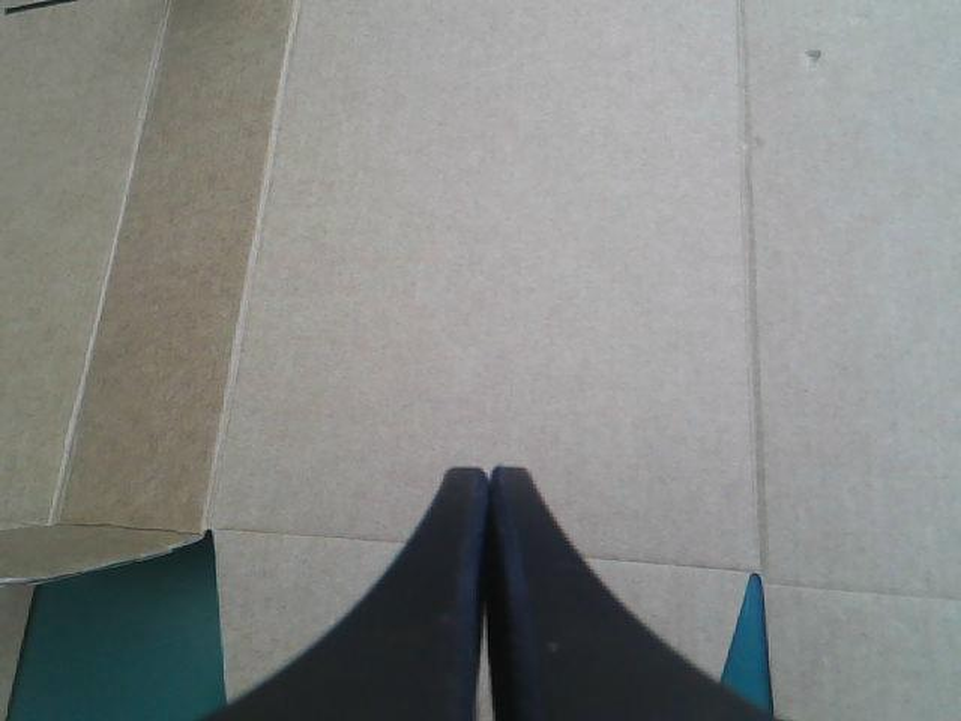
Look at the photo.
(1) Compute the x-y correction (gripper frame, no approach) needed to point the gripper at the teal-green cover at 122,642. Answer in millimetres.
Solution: Left by 135 mm; down by 137 mm
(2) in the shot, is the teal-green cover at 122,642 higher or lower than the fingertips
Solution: Lower
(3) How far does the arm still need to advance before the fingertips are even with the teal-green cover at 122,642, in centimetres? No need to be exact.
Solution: 12 cm
